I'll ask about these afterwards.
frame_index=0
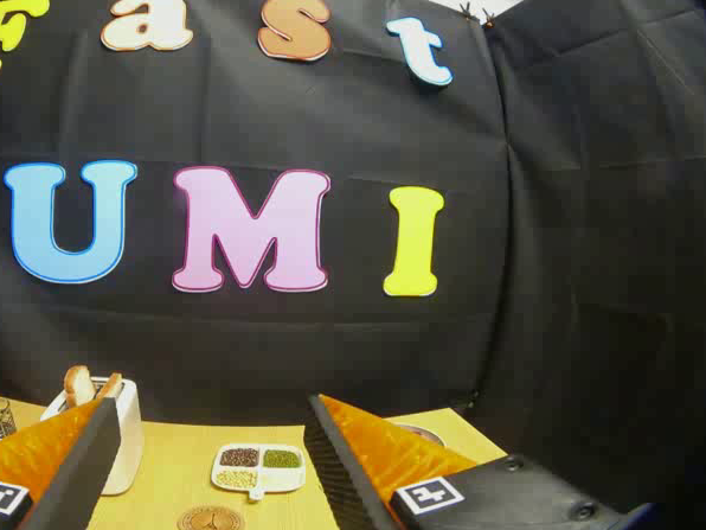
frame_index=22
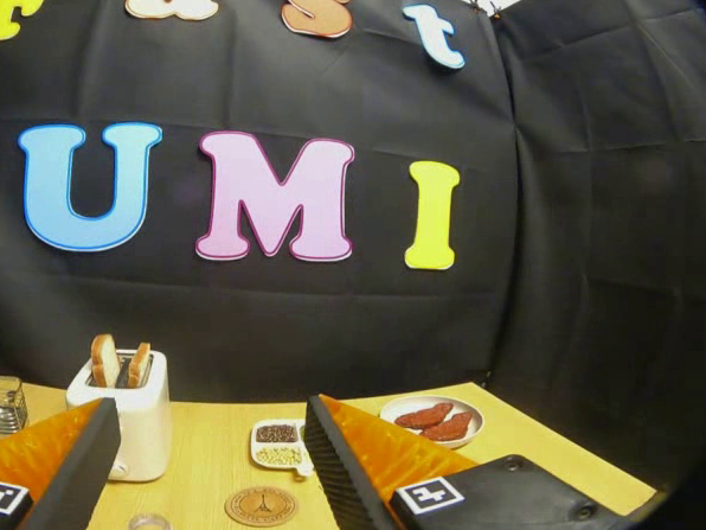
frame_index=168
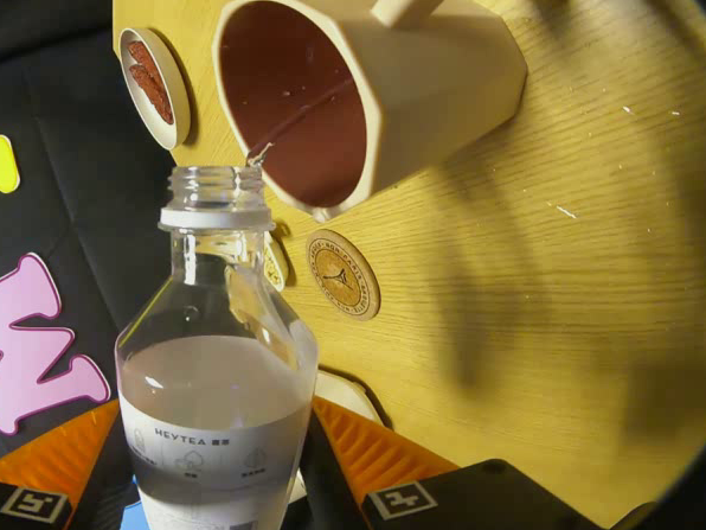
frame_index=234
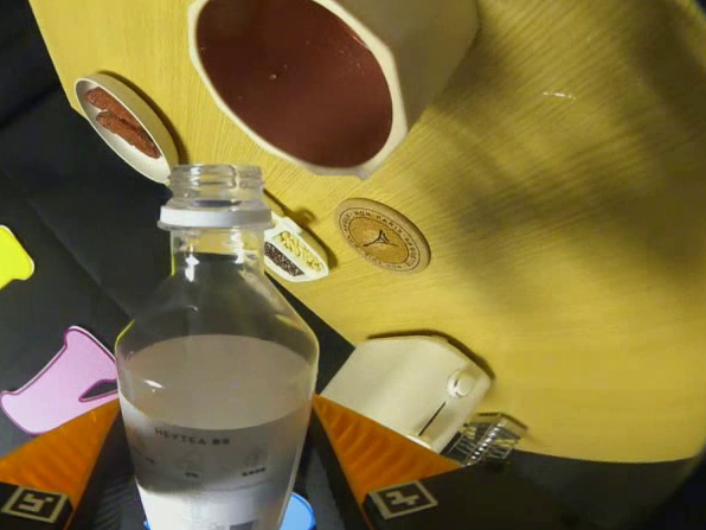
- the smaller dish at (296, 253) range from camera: 42.5 cm.
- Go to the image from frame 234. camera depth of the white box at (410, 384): 37.8 cm.
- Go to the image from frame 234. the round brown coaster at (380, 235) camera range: 34.1 cm.
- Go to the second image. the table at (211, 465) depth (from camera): 47.0 cm.
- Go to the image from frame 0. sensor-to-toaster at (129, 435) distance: 47.4 cm.
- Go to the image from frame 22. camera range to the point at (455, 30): 105.1 cm.
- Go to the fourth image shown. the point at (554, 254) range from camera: 24.6 cm.
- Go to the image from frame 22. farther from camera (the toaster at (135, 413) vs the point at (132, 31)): The point at (132, 31).
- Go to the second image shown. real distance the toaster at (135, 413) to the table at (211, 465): 18.4 cm.
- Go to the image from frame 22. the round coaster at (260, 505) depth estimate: 38.7 cm.
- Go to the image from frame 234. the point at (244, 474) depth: 9.6 cm.
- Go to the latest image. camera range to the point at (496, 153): 21.1 cm.
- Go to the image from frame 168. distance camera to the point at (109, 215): 62.0 cm.
